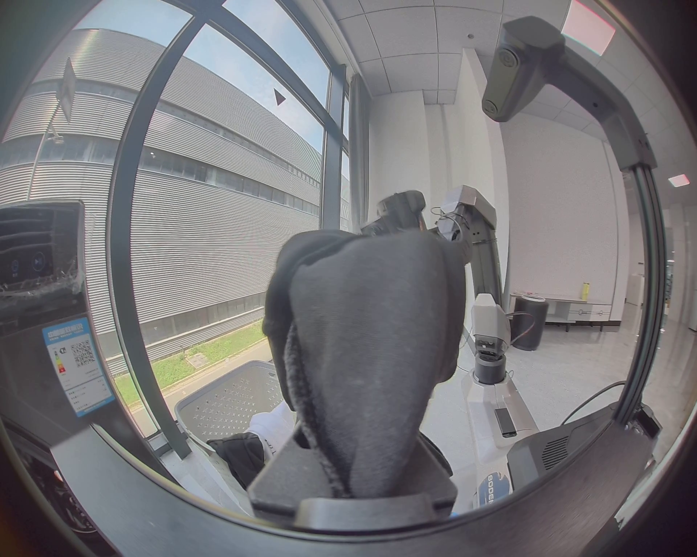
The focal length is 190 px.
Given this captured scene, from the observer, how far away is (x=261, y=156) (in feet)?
2.867

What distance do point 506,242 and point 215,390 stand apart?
5.960 feet

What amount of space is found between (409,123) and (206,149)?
218.1 centimetres

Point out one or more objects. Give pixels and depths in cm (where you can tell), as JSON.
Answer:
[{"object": "white cloth", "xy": [276, 428], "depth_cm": 38.9}, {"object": "black cloth", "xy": [239, 453]}]

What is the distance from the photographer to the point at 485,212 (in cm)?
33.5

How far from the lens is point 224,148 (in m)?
0.666

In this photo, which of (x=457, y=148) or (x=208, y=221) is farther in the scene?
(x=457, y=148)

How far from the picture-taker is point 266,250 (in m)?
1.002

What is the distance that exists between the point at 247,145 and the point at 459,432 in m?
1.764

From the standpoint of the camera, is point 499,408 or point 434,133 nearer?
point 499,408

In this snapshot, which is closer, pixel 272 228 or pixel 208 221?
pixel 208 221

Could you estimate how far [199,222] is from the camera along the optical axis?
24.88 inches

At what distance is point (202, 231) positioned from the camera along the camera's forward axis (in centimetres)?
64.9

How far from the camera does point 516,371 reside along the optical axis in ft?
3.666

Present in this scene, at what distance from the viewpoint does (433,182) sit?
195.5 cm

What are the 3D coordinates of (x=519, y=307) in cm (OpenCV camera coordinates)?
(163.6, 25.8, 147.4)

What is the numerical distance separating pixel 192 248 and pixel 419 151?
2.276m

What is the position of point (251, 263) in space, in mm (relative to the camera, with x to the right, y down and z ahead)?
(-507, -88, 915)
